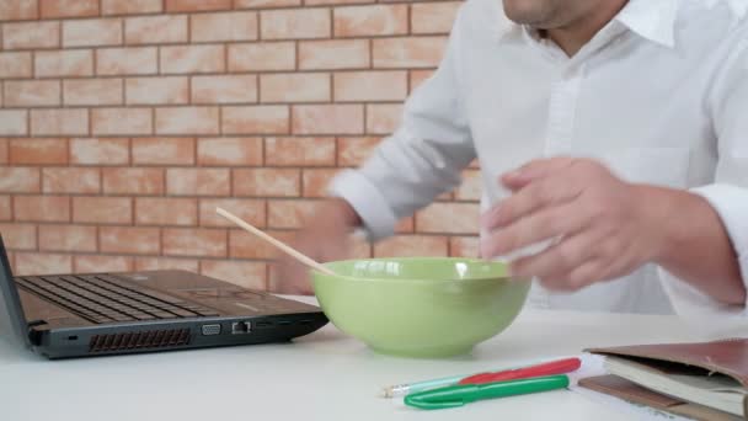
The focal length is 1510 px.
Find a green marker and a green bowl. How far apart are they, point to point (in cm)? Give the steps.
Green marker: at (484, 392), depth ~ 117.6 cm
Green bowl: at (421, 302), depth ~ 127.5 cm
Offset across the image ~ 7.8 cm
Depth offset = 127.5 - 117.6 = 9.9 cm
Total distance = sqrt(offset across the image**2 + depth offset**2) = sqrt(7.8**2 + 9.9**2) = 12.6 cm
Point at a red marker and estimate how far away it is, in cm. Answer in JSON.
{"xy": [525, 372], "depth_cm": 121.2}
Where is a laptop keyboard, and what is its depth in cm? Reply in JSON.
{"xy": [111, 299], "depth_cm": 147.6}
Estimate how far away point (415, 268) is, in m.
1.457
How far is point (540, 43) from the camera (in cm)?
189.8
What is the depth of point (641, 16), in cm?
176.8
